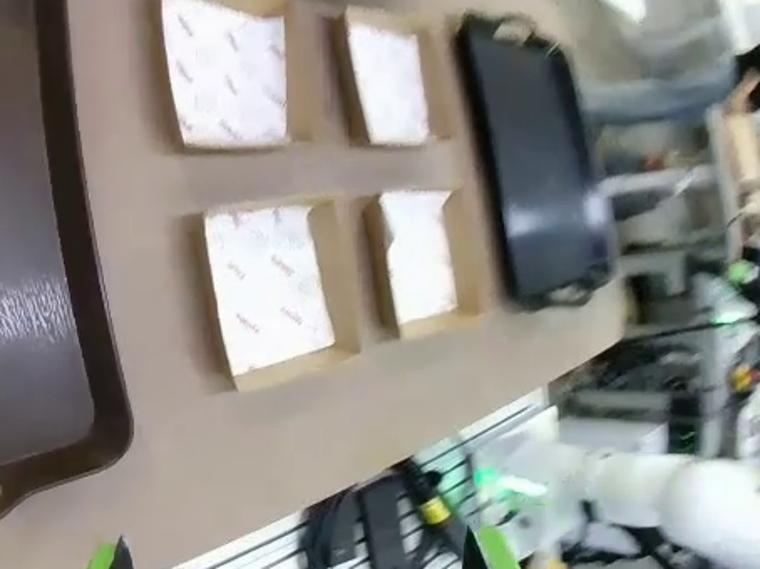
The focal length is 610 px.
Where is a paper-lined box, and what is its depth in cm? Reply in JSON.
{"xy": [417, 226], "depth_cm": 61.2}
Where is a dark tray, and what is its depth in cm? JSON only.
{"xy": [551, 211], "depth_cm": 77.5}
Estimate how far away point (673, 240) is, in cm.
202.4
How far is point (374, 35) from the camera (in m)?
0.578
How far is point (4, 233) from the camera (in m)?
0.369
